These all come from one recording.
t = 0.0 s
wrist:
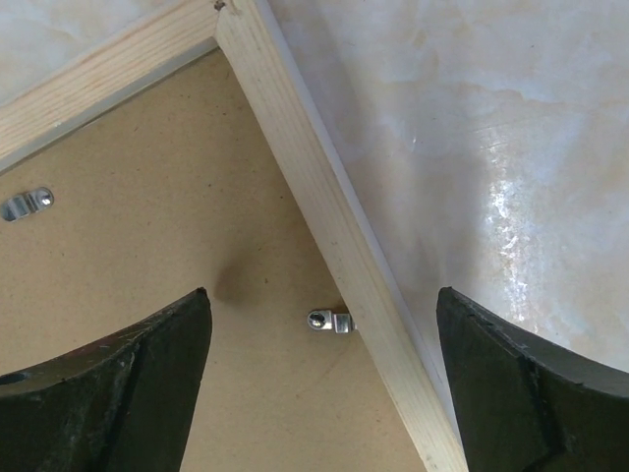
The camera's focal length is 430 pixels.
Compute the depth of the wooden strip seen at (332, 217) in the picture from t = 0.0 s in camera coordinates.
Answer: 13.6cm.
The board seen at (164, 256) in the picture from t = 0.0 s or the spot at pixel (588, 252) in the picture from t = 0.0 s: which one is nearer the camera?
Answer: The spot at pixel (588, 252) in the picture from t = 0.0 s.
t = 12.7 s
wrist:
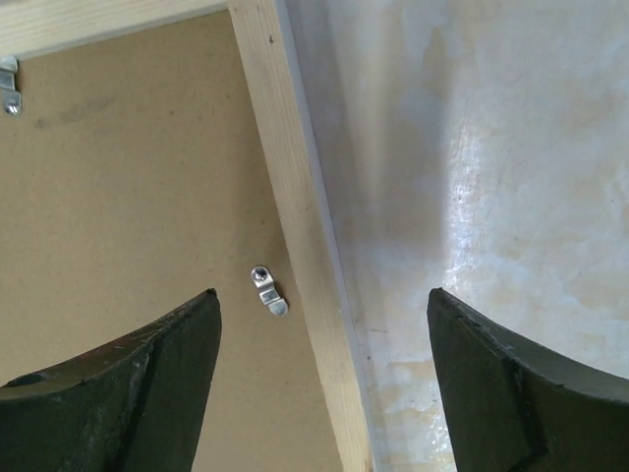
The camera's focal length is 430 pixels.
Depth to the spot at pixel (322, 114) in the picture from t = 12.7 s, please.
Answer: 15.9cm.
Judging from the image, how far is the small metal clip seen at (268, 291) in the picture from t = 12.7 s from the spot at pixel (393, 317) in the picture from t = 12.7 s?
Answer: 5.5cm.
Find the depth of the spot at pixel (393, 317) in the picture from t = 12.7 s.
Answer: 18.4cm.
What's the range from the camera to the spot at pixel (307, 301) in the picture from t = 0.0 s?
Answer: 16.0cm.
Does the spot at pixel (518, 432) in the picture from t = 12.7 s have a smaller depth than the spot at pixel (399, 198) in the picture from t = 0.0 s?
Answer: Yep.
